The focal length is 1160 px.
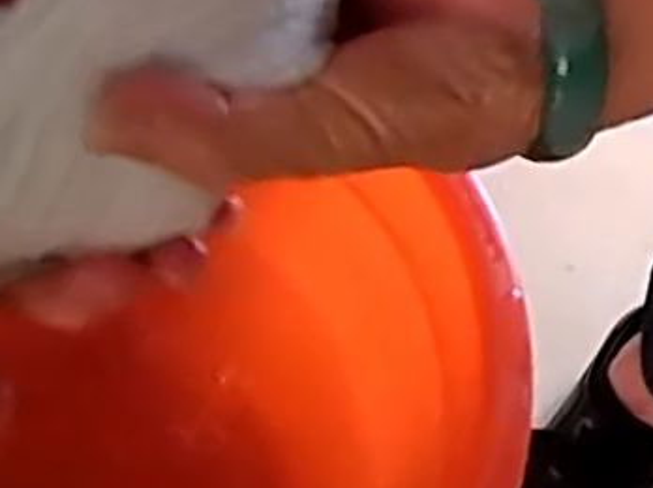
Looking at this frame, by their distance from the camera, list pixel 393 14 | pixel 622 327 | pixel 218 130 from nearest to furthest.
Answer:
pixel 218 130 → pixel 393 14 → pixel 622 327

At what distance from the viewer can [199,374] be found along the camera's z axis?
1.590ft

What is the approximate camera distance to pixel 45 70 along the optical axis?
24.4 centimetres

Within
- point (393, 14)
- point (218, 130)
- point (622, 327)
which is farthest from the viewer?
point (622, 327)

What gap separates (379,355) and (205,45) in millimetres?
266

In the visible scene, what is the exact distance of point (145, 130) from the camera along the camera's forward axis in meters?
0.24

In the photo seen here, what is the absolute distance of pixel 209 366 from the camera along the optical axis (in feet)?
1.59

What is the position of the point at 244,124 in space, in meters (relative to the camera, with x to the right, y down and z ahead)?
(-0.017, -0.025, 0.246)

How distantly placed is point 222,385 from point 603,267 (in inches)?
11.12

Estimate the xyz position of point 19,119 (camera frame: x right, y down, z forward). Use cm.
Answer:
(-6.4, -2.6, 24.6)

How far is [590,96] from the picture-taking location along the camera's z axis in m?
0.26

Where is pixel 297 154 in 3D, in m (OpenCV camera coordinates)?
(-0.006, -0.019, 0.249)

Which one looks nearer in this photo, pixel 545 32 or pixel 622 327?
pixel 545 32

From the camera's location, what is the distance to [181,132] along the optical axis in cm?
24.2

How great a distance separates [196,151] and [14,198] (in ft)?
0.13

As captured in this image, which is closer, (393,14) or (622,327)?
(393,14)

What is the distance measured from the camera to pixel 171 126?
241 mm

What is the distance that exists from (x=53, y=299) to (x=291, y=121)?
76mm

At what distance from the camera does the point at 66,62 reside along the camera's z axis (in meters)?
0.24

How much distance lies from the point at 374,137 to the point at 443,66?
23 millimetres

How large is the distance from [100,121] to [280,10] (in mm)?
46

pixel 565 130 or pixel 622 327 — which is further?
pixel 622 327

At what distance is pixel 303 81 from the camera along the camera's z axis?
251 mm
